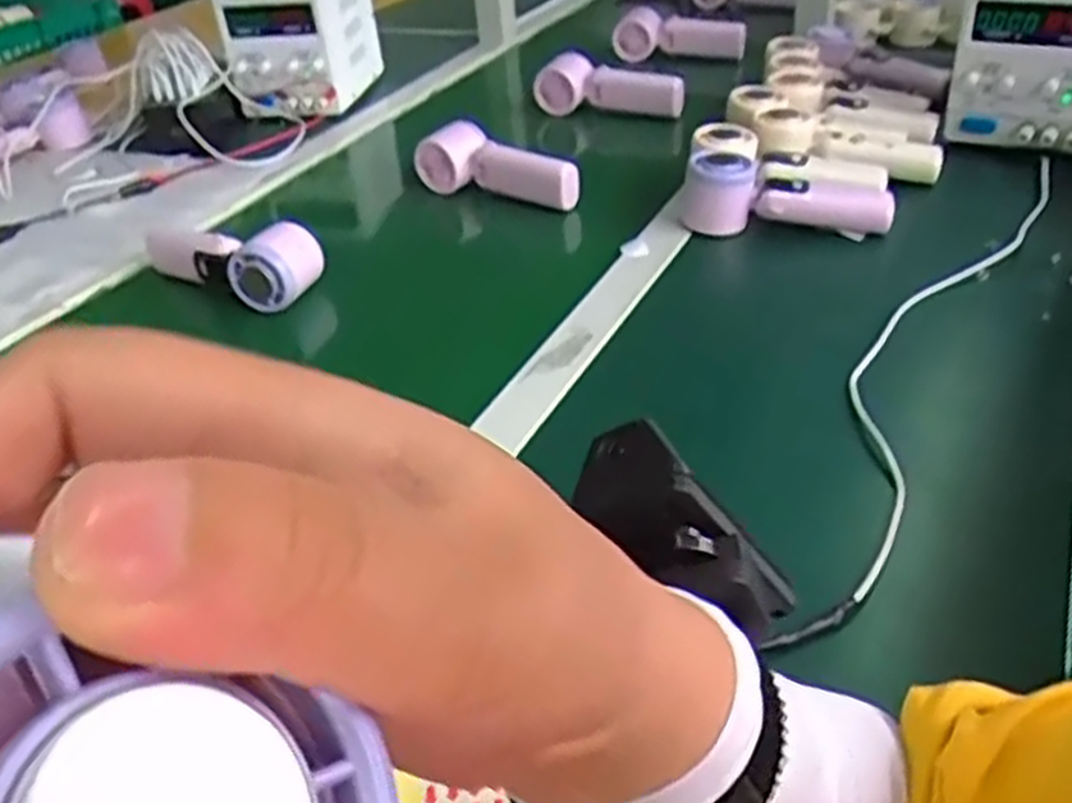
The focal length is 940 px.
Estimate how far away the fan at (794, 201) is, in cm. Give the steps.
Opposite edges: (679, 194), (892, 194)
Physical size ≈ 17.6 cm
Apparent size = 892 − 679 = 213 px
Distance from the camera = focal length × physical size / apparent size = 940 × 17.6 / 213 = 77.7 cm
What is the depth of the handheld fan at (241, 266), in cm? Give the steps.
Opposite edges: (153, 268), (325, 256)
Physical size ≈ 14.2 cm
Apparent size = √((325 − 153)² + (268 − 256)²) = 172 px
Distance from the camera = focal length × physical size / apparent size = 940 × 14.2 / 172 = 77.6 cm
